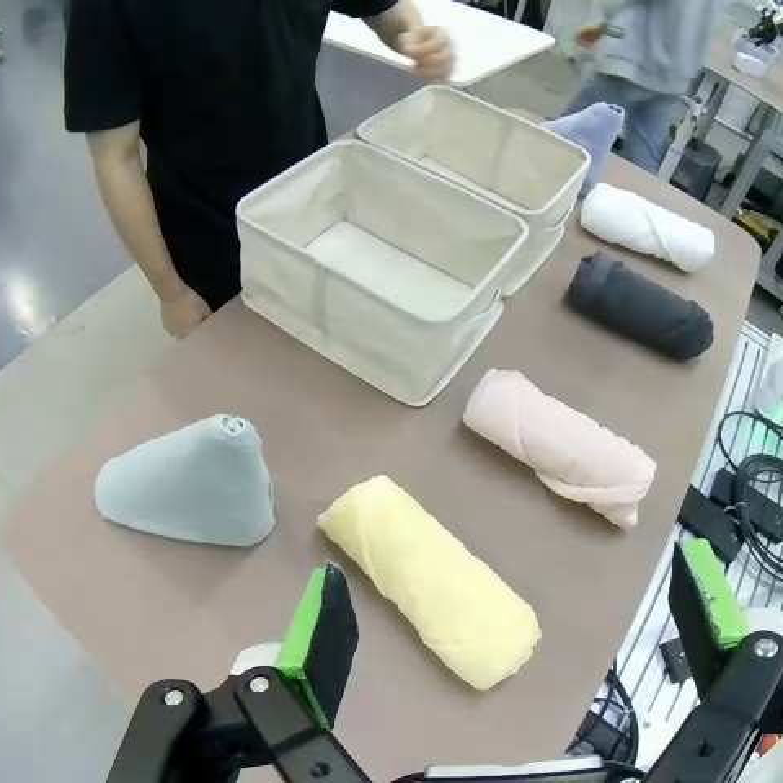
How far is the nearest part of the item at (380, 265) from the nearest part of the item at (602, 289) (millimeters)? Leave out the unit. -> 91
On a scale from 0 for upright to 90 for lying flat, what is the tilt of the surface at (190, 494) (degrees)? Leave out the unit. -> 15
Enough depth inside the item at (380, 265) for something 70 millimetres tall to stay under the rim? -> Yes.
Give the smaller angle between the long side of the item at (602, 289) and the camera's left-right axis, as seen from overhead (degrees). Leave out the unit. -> 28
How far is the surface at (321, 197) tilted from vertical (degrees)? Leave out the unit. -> 3
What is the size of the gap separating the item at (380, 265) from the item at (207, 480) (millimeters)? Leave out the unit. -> 179
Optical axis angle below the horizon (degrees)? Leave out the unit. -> 55
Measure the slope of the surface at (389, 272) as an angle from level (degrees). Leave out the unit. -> 1
